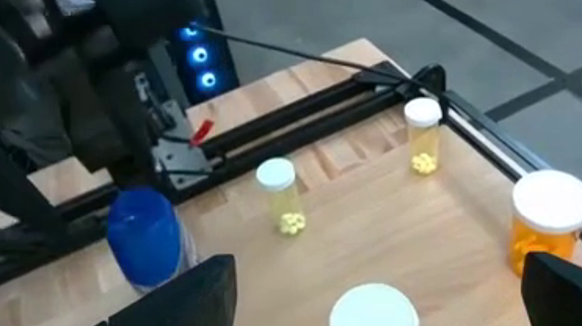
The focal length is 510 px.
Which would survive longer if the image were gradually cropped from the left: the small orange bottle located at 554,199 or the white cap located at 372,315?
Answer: the small orange bottle
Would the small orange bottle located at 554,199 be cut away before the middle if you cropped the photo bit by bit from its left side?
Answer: no
